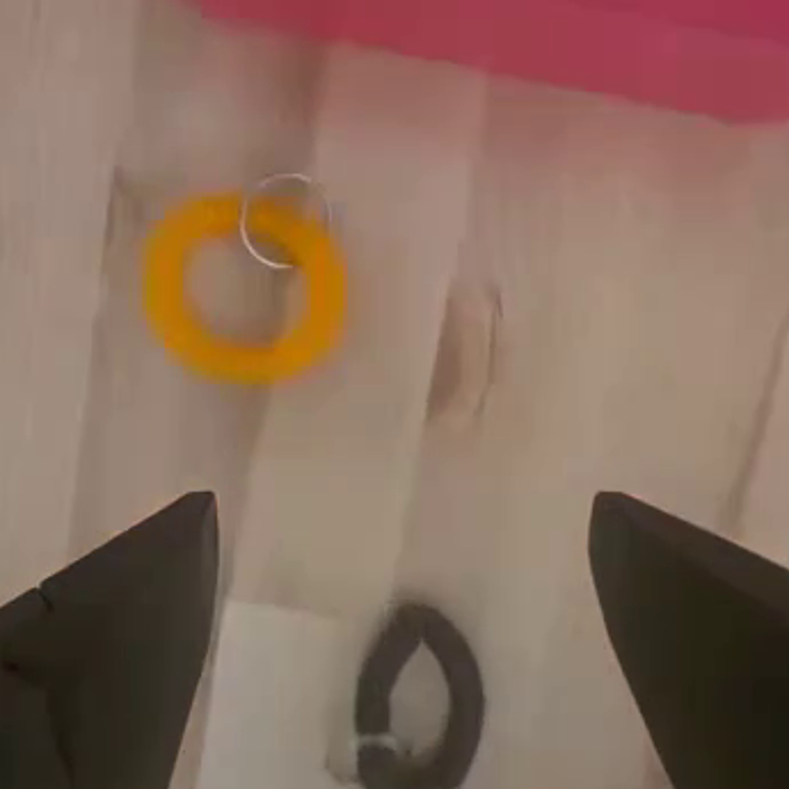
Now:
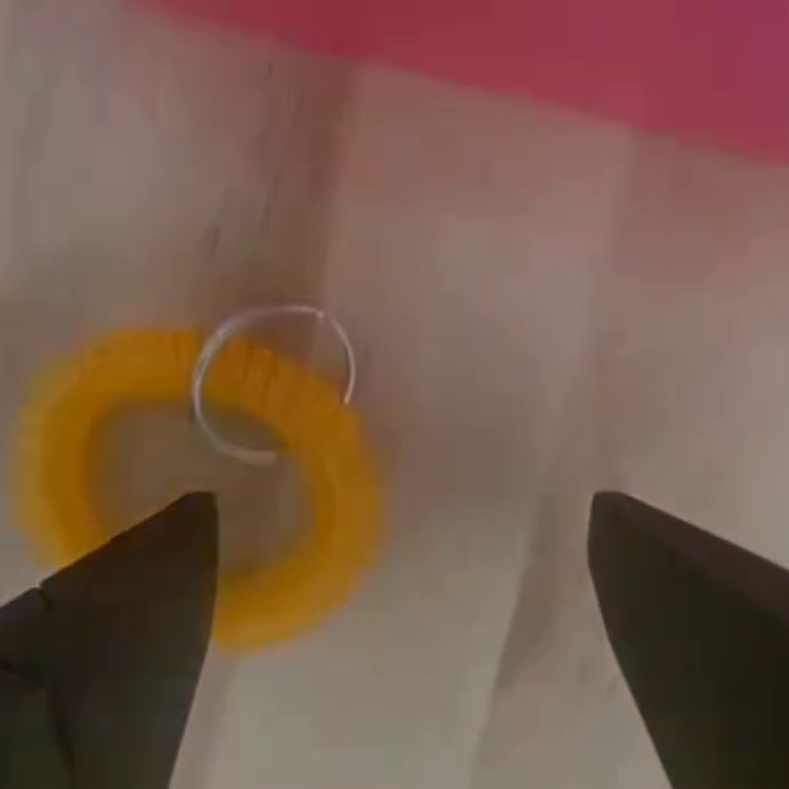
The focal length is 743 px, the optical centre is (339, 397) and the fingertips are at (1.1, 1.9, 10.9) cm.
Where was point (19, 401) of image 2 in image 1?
[143, 240]
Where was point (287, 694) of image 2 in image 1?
[300, 408]
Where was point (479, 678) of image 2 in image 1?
[415, 407]
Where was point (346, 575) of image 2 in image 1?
[333, 332]
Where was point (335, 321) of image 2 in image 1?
[319, 187]
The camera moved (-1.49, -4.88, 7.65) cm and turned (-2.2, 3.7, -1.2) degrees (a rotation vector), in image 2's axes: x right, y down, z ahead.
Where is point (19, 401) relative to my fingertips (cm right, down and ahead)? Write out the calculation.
Same point in image 1: (143, 240)
Lens distortion: small
Corrected for the turn = (143, 240) rotated by (2.2, -3.7, 1.2) degrees = (92, 202)
Parallax in y = 202 − 401 = -199 px
Pixels from centre = 202 − 397 = -195 px
Depth = (focal length × move down − pixels from centre × move ahead) / parallax = (743 × (-4.88) − (-195) × 7.65) / (-199) = (-3625.84 − (-1491.75)) / (-199) = -2134.09 / (-199) = 10.7 cm
Right of the camera = (x − centre x) × depth / focal length = (19 − 339) × 10.7 / 743 = -4.6 cm
Down from the camera = (y − centre y) × depth / focal length = (401 − 397) × 10.7 / 743 = 0.1 cm
From the fingertips = (right, down, depth) − fingertips = (-4.6, 0.1, 10.7) − (1.1, 1.9, 10.9) = (-5.7, -1.8, -0.2) cm
Between the fingers? no
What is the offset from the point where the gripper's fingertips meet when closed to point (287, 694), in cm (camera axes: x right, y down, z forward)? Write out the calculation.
Same point in image 1: (300, 408)
Lens distortion: small
Corrected for the turn = (300, 408) rotated by (2.2, -3.7, 1.2) degrees = (252, 378)
Parallax in y = 378 − 694 = -316 px
Pixels from centre = 378 − 397 = -19 px
Depth = (focal length × move down − pixels from centre × move ahead) / parallax = (743 × (-4.88) − (-19) × 7.65) / (-316) = (-3625.84 − (-145.35)) / (-316) = -3480.49 / (-316) = 11.0 cm
Right of the camera = (x − centre x) × depth / focal length = (287 − 339) × 11.0 / 743 = -0.8 cm
Down from the camera = (y − centre y) × depth / focal length = (694 − 397) × 11.0 / 743 = 4.4 cm
From the fingertips = (right, down, depth) − fingertips = (-0.8, 4.4, 11.0) − (1.1, 1.9, 10.9) = (-1.9, 2.5, 0.1) cm
Between the fingers? no
